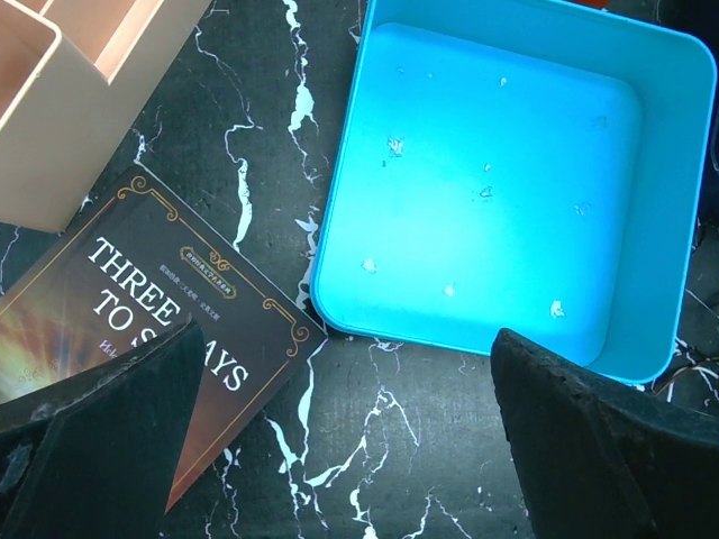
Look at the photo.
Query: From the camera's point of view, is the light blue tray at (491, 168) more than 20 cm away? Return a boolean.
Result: True
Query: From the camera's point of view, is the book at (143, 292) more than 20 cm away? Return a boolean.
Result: True
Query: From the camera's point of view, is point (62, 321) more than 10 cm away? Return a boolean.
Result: True
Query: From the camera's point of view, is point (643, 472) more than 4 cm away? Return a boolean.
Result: True
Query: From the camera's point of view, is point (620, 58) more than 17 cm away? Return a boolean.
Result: True
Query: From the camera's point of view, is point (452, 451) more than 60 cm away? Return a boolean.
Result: False
